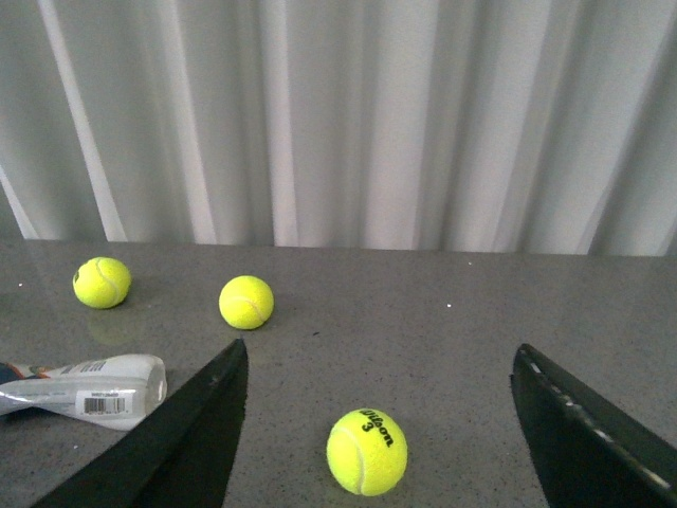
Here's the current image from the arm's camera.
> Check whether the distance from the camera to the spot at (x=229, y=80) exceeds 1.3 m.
No
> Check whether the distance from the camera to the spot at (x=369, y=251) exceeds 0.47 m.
Yes
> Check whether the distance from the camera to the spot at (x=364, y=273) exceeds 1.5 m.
No
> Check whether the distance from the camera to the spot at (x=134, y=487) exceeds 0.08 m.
No
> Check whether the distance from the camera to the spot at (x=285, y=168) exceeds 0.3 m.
Yes
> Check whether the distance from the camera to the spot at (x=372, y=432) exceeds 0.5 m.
No
